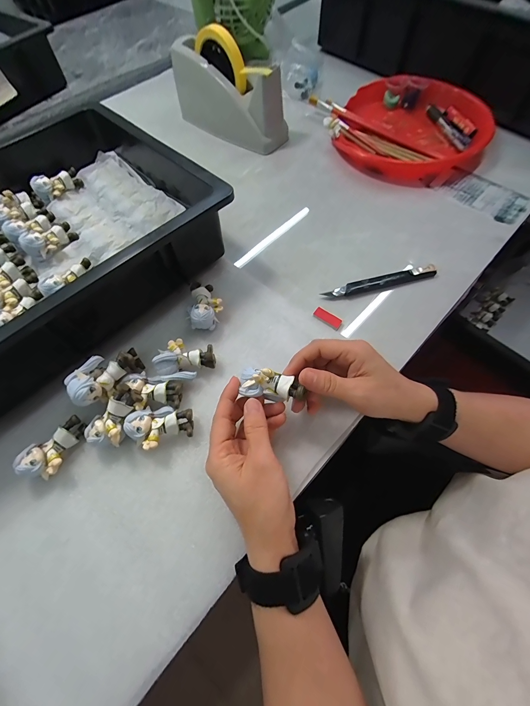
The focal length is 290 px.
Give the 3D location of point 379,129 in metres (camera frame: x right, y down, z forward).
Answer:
(0.197, -0.387, 0.495)

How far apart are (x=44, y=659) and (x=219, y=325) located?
0.315 metres

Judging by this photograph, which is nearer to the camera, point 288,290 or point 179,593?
point 179,593

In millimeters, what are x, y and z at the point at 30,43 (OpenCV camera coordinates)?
(-445, -588, 543)

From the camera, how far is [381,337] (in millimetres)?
342

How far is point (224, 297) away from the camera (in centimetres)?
35.8

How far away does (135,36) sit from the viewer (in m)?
0.722

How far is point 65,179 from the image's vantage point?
1.350 feet

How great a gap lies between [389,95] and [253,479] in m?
0.675

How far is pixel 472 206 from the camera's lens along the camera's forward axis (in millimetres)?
422

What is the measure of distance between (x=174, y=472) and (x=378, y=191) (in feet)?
1.562

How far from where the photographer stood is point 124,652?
21.8cm

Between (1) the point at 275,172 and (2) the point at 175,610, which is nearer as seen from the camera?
(2) the point at 175,610

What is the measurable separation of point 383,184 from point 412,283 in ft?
0.638

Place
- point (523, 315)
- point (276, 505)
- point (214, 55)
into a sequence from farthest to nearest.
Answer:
1. point (523, 315)
2. point (214, 55)
3. point (276, 505)

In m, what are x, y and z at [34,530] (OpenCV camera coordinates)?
(-0.206, 0.159, 0.256)

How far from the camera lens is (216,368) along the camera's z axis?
32.0 centimetres

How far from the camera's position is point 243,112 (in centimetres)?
46.9

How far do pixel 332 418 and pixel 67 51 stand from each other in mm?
1051

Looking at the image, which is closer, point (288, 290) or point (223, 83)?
point (288, 290)

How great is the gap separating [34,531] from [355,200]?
1.788ft

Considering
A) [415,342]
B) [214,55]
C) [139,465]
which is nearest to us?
[139,465]

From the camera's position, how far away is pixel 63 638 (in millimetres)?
222
